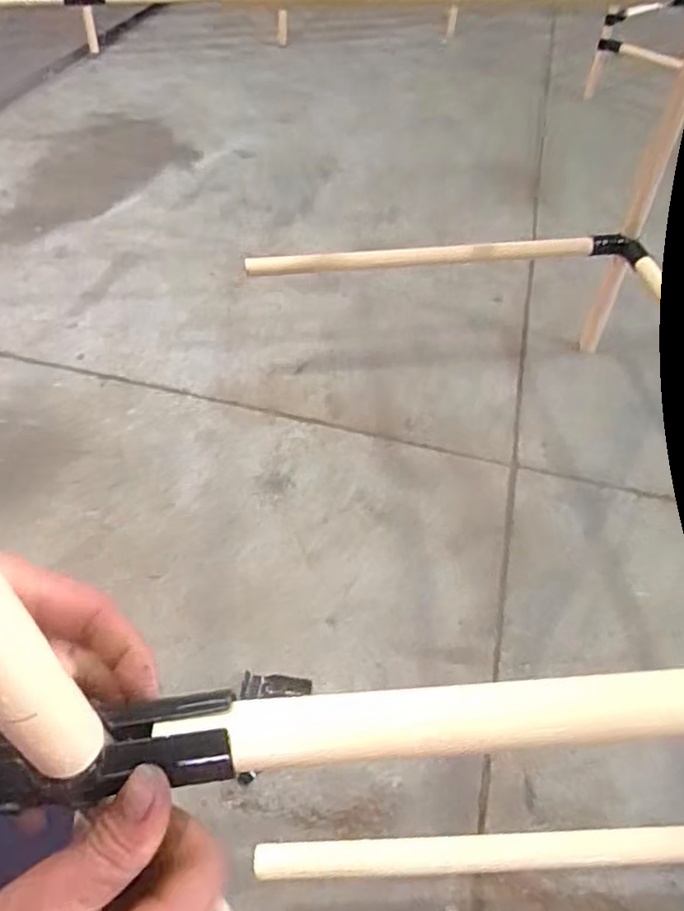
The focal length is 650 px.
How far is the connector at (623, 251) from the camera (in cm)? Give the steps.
Opposite edges: (592, 239), (648, 255)
Real span ≈ 9.8 cm
Apparent span = √((648 - 592)² + (255 - 239)²) = 58 px
Depth = focal length × real span / apparent span = 650 × 9.8 / 58 = 109.8 cm
